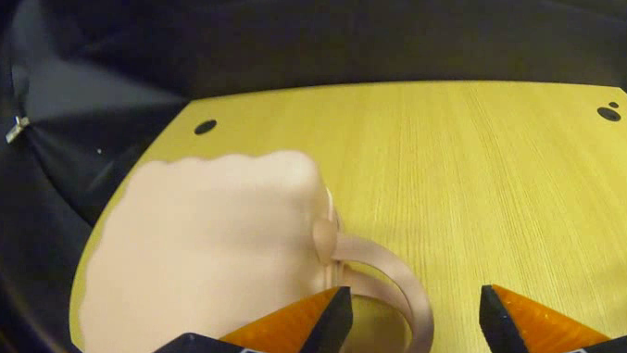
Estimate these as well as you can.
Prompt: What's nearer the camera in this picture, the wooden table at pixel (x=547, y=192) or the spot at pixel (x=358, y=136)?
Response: wooden table at pixel (x=547, y=192)

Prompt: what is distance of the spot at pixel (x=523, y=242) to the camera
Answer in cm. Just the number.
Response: 26.7

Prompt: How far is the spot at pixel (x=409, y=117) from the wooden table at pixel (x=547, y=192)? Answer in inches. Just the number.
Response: 10.8

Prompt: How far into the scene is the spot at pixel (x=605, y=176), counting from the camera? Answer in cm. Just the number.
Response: 27.9

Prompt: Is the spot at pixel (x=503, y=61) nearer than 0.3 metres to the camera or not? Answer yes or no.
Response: No.

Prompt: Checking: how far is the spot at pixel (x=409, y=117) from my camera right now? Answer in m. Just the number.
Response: 0.491

